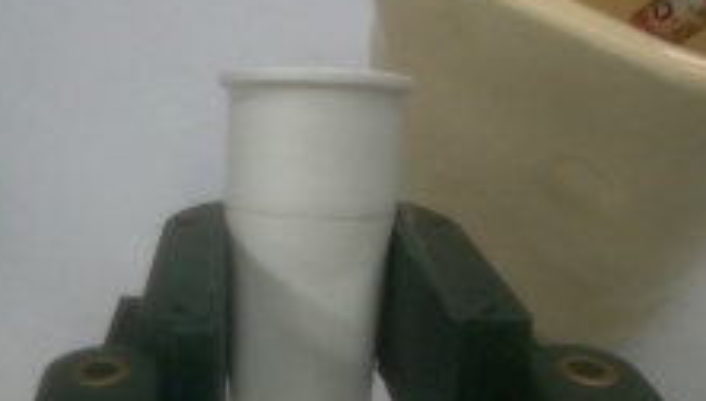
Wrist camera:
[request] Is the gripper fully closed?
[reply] No, it's partly open around an object
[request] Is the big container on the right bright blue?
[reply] No, it's cream or beige
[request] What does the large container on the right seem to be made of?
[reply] Probably plastic
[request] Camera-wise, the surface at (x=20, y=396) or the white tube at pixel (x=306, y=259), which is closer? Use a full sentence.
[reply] Comparing the surface at (x=20, y=396) with the white tube at pixel (x=306, y=259), the nearer to the camera is the white tube at pixel (x=306, y=259).
